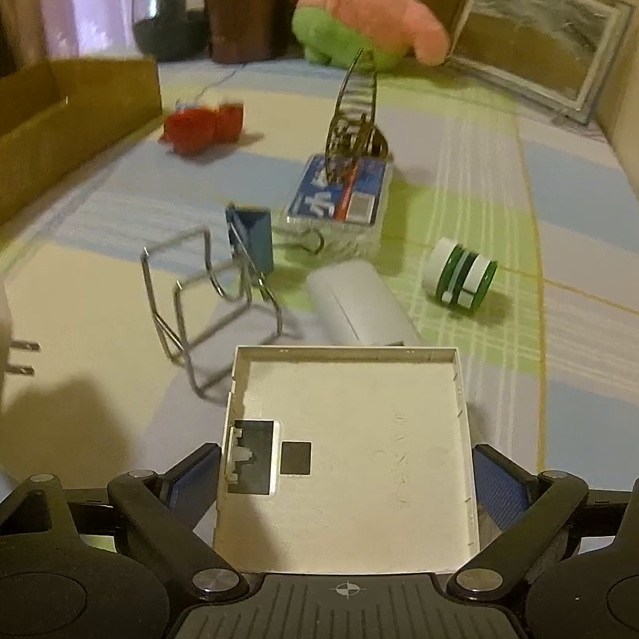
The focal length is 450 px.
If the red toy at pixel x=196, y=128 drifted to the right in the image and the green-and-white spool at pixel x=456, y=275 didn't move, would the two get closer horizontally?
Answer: yes
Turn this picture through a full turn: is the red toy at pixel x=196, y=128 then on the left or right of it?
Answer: left
